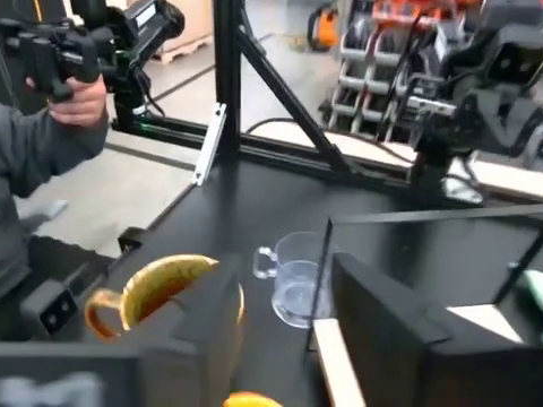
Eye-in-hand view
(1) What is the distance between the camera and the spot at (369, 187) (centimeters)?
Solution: 63.6 centimeters
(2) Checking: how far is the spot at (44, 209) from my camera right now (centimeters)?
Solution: 90.6 centimeters
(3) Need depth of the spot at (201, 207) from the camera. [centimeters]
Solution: 57.0 centimeters
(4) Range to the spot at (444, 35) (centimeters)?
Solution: 53.6 centimeters
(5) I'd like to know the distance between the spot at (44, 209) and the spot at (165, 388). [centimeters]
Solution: 103.6 centimeters
